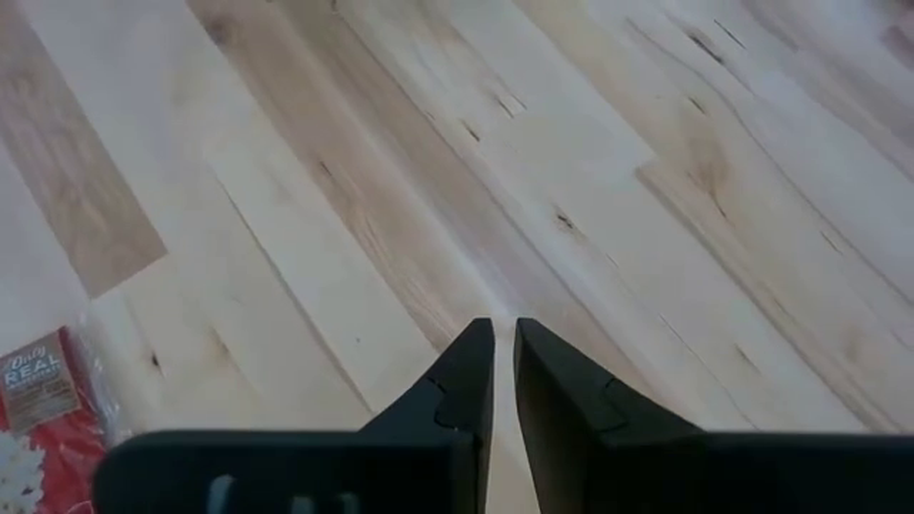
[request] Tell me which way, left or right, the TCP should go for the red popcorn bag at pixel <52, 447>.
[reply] Left, as far as I can tell.
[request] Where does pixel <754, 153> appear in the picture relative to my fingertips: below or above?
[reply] Pixel <754, 153> appears above the fingertips in the picture.
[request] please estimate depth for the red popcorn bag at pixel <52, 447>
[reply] Looks like 22.7 cm.
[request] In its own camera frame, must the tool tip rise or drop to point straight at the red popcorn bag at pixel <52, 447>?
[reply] Direction: down.
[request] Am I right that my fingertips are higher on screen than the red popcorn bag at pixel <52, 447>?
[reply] Yes.
